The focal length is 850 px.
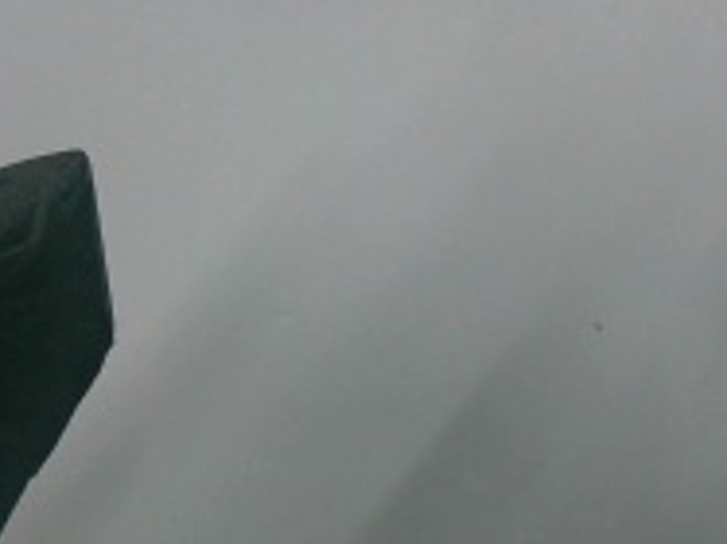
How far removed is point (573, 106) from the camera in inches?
6.25

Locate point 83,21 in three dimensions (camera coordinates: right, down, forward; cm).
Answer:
(-6.7, -6.1, 20.5)

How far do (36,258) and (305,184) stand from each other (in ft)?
0.291

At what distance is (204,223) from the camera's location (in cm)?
16.7

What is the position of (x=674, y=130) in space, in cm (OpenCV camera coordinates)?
(5.7, -2.6, 15.1)

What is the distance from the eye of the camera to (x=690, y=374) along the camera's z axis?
0.428ft

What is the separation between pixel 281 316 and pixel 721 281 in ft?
0.248

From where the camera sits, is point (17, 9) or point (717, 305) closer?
point (717, 305)

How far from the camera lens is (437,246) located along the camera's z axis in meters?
0.152

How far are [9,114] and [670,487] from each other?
160 millimetres

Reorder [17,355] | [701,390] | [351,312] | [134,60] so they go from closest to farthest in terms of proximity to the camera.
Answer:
[17,355], [701,390], [351,312], [134,60]

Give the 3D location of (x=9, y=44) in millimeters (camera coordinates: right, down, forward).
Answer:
(-86, -56, 207)

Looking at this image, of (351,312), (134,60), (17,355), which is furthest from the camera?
(134,60)

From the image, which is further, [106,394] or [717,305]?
[106,394]

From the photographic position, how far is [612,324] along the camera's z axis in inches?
5.41

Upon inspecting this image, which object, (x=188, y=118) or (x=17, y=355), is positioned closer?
(x=17, y=355)

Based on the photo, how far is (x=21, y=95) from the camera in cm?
19.8

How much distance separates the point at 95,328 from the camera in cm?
9.1

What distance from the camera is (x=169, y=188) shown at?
0.174 metres

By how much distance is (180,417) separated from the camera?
0.149m

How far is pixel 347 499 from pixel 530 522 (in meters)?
0.029

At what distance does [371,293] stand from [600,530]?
0.180 ft
